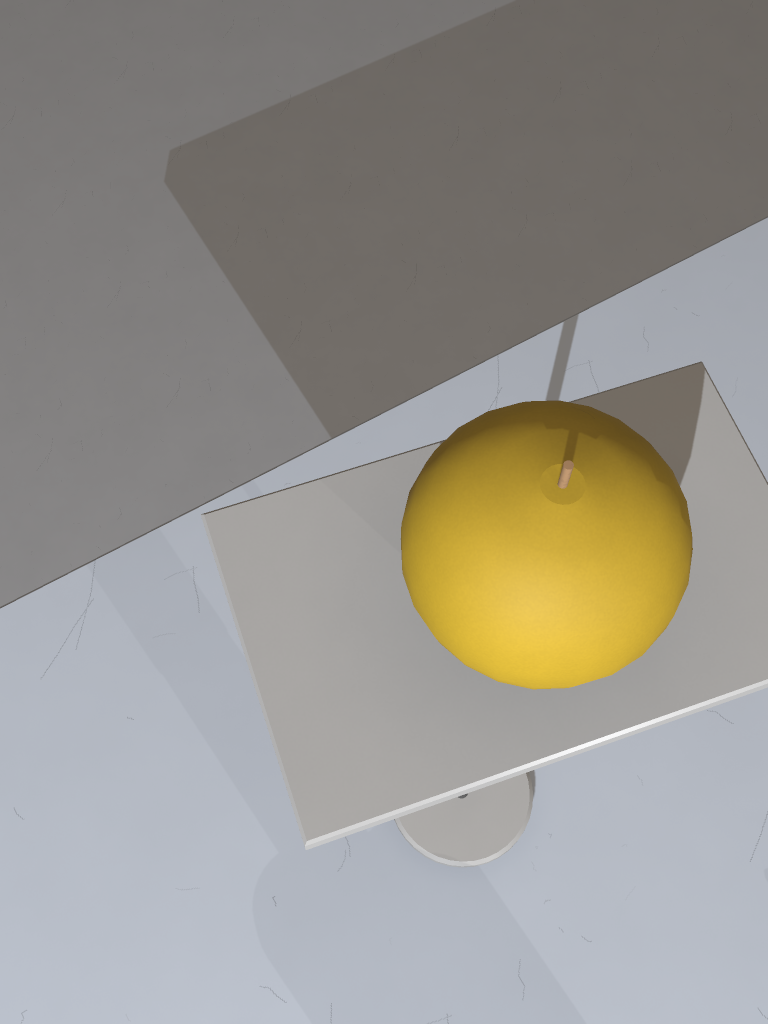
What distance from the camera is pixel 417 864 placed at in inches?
24.34

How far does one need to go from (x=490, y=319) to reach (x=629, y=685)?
1.32 metres

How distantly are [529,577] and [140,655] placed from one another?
0.41 metres

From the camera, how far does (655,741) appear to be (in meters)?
0.65

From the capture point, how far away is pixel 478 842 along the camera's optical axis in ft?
2.02

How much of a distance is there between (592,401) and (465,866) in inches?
12.22

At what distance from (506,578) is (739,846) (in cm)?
39.5

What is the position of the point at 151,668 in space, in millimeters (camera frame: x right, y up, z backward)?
(-128, -86, -663)

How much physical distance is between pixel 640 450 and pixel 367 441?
1.385ft

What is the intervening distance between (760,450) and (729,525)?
1.221 ft

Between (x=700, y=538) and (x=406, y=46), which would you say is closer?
(x=700, y=538)

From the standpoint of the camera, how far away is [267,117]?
1.78 m

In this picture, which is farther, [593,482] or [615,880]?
[615,880]

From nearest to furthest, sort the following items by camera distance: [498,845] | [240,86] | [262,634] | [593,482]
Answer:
1. [593,482]
2. [262,634]
3. [498,845]
4. [240,86]

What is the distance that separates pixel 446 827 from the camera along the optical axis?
0.62 m

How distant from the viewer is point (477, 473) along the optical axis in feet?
1.00

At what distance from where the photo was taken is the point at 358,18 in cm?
187.0

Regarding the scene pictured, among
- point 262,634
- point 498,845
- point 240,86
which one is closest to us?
point 262,634

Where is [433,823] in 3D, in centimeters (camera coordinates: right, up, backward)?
(2.5, -16.0, -61.9)

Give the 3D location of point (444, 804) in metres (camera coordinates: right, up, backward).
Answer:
(0.031, -0.151, -0.624)

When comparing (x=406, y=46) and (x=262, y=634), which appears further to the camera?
(x=406, y=46)

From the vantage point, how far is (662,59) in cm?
183.7

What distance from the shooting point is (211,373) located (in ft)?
5.22
